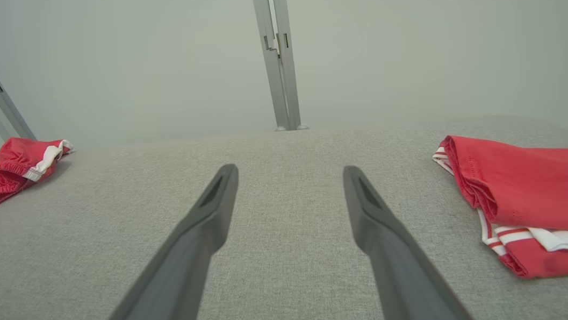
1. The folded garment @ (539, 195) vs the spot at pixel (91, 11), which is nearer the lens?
folded garment @ (539, 195)
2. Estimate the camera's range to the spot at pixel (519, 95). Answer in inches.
26.4
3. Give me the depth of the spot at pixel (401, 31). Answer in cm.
63.3
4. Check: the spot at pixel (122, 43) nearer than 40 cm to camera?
nope
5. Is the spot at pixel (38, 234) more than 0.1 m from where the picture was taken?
yep
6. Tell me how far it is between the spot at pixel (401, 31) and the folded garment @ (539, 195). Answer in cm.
51.8
